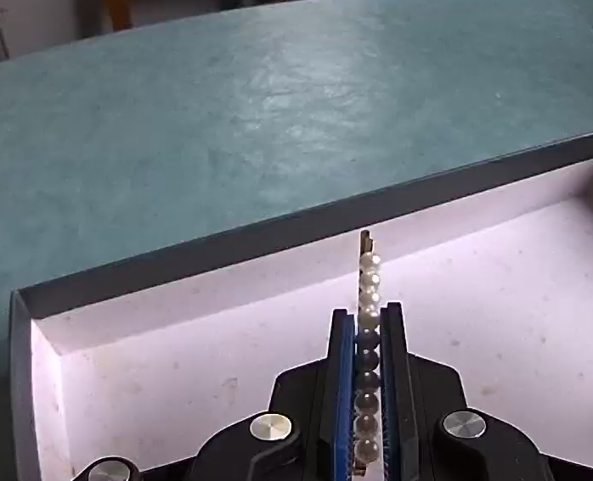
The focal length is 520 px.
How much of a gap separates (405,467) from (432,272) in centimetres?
15.2

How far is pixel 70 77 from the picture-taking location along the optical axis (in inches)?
14.37

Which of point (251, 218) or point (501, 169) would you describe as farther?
point (251, 218)

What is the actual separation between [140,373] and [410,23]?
0.348 meters

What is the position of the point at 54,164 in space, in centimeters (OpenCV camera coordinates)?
(-14.7, -4.2, 29.1)

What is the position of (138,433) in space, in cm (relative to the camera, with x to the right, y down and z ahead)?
(-5.9, 7.0, 17.5)

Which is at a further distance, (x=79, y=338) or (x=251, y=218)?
(x=251, y=218)

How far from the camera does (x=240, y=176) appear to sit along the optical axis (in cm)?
27.5

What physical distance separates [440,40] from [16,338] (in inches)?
14.09

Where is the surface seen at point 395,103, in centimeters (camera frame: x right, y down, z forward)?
(6.2, -8.6, 31.8)

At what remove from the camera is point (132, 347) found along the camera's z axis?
200mm

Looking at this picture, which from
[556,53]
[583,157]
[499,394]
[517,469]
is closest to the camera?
[517,469]

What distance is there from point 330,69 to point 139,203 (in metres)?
0.169

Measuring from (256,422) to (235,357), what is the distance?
0.114 metres

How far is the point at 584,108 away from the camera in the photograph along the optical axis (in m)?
0.310

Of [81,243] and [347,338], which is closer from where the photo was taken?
[347,338]

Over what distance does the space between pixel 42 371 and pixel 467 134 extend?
0.833ft

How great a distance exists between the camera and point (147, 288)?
0.190 metres

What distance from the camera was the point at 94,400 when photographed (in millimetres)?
185

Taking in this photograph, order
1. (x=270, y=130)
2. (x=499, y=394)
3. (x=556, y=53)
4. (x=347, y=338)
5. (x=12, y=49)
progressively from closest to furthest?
1. (x=347, y=338)
2. (x=499, y=394)
3. (x=270, y=130)
4. (x=556, y=53)
5. (x=12, y=49)

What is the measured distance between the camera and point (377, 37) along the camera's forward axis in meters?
0.384

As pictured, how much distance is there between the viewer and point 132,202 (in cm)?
26.5

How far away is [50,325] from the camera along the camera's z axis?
18.4 cm
